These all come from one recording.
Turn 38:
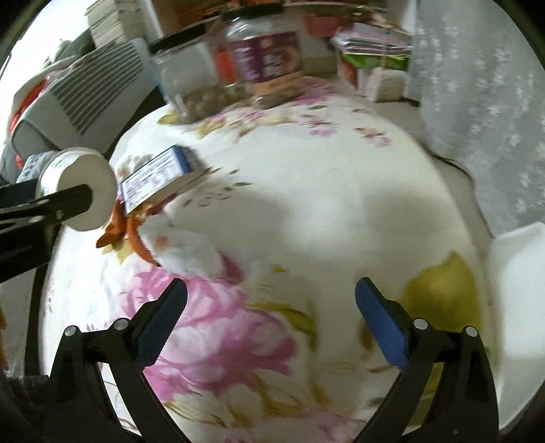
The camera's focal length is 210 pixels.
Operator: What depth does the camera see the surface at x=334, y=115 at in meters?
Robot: Roughly 0.245 m
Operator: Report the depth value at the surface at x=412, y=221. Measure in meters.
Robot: Roughly 0.152 m
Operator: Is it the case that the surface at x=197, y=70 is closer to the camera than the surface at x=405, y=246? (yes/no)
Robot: No
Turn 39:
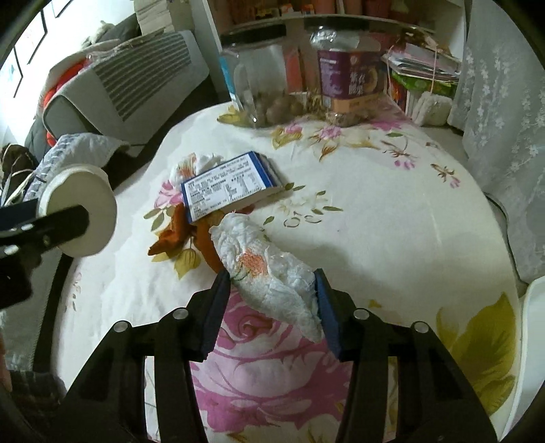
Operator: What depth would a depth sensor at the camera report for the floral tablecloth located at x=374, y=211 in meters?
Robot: Roughly 0.182 m
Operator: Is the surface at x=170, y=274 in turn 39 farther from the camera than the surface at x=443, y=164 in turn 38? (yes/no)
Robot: No
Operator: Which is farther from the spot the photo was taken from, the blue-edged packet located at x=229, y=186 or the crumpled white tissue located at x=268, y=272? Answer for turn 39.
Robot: The blue-edged packet
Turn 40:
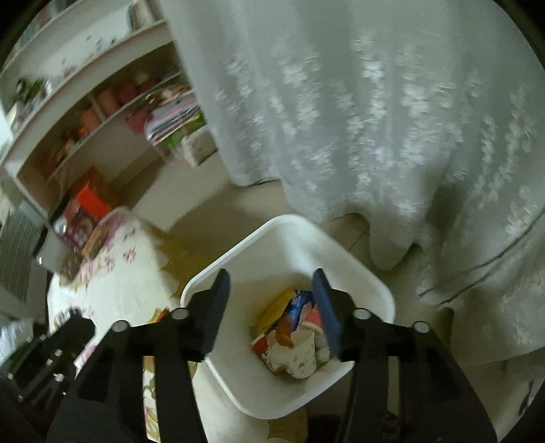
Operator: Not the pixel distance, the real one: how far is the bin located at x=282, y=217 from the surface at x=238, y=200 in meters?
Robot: Roughly 0.456 m
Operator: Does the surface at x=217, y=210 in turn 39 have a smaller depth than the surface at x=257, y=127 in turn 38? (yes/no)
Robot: Yes
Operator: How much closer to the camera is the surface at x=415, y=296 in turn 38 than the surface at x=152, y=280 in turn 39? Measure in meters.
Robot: 0.062 m
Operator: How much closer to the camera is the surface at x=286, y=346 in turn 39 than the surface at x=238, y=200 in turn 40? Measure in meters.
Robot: 0.611 m
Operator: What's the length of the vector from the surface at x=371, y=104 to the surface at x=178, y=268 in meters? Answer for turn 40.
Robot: Roughly 0.457 m
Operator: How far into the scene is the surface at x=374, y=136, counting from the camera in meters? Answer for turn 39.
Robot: Roughly 0.245 m
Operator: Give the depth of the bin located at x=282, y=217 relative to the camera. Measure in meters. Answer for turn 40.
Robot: Roughly 0.314 m
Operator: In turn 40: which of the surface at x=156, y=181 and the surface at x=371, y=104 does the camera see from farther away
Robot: The surface at x=156, y=181
